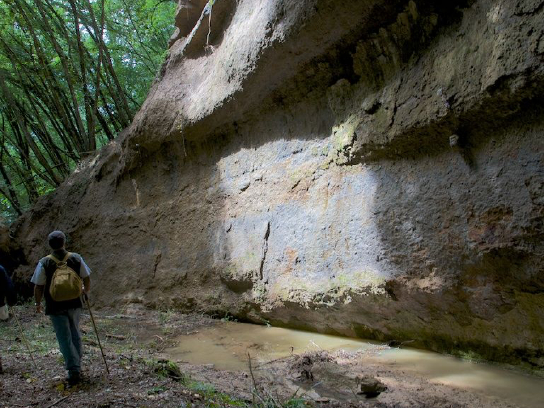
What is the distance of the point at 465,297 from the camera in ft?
12.6

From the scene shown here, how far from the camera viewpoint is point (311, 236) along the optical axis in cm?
536

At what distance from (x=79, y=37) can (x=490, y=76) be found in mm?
9081

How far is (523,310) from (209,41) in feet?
19.9

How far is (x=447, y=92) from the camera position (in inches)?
153

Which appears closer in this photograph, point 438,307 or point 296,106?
point 438,307

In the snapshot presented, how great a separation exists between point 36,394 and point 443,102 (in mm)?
4009

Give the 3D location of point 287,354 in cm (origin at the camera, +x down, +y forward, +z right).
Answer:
(160, 472, 17)

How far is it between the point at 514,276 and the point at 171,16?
10.8 metres

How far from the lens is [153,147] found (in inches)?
319

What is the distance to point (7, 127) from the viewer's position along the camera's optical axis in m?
13.9

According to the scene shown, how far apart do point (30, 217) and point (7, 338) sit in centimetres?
478

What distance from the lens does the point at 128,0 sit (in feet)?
38.4

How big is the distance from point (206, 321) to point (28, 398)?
351 centimetres

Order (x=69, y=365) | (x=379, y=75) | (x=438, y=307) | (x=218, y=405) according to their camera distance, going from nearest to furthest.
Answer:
(x=218, y=405) < (x=69, y=365) < (x=438, y=307) < (x=379, y=75)

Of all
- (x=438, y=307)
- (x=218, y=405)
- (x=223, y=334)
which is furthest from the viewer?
(x=223, y=334)

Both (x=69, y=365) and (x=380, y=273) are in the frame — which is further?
(x=380, y=273)

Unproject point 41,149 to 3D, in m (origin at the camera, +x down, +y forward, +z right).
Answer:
(-1.83, 15.05, -7.70)

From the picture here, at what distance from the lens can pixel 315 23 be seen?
16.0 feet

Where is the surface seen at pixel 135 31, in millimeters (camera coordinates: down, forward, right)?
(-4685, 12128, -3695)

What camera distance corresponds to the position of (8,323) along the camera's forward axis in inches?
290

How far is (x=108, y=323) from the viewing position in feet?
22.0

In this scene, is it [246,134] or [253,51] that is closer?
[253,51]
